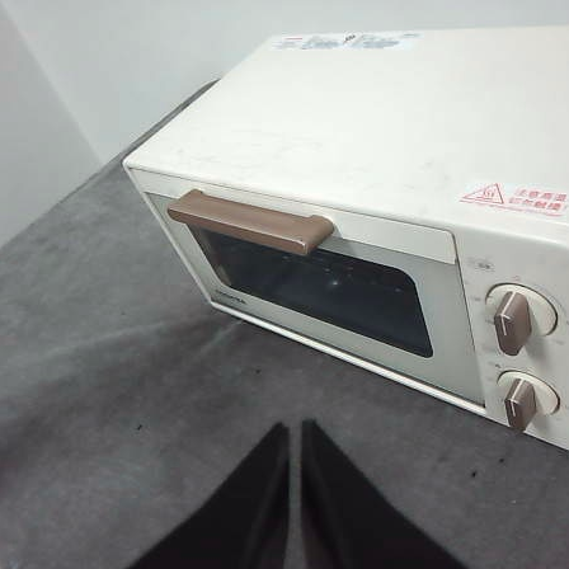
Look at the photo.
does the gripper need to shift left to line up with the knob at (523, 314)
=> no
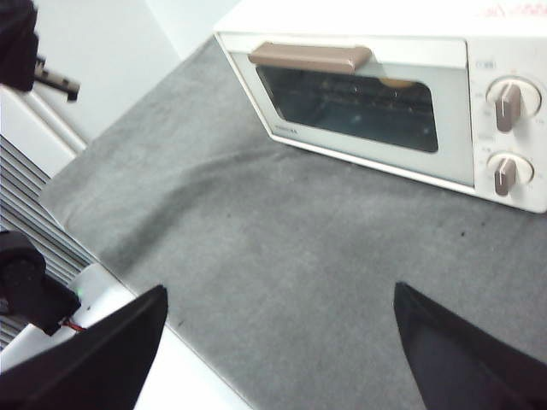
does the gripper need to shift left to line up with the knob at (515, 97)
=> no
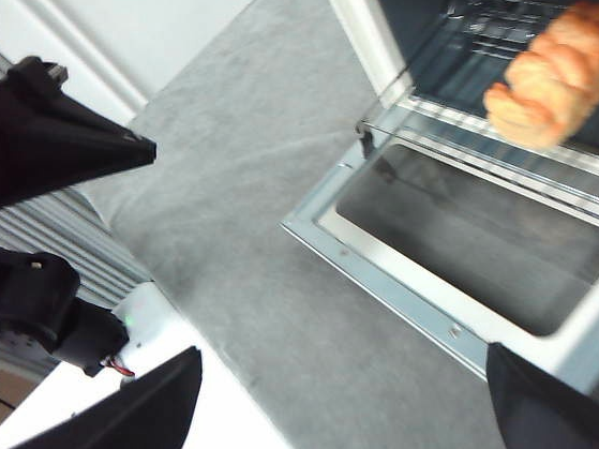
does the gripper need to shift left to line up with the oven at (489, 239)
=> no
